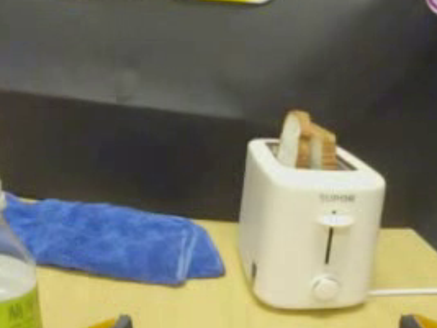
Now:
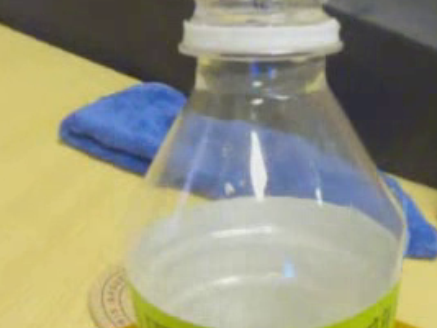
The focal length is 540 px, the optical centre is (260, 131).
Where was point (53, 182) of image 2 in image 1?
out of view
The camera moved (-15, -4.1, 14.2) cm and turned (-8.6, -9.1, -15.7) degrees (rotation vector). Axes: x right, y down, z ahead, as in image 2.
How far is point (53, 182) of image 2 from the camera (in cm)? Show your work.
Match in image 1: out of view, so can't triangulate
Depth ≈ 36.8 cm
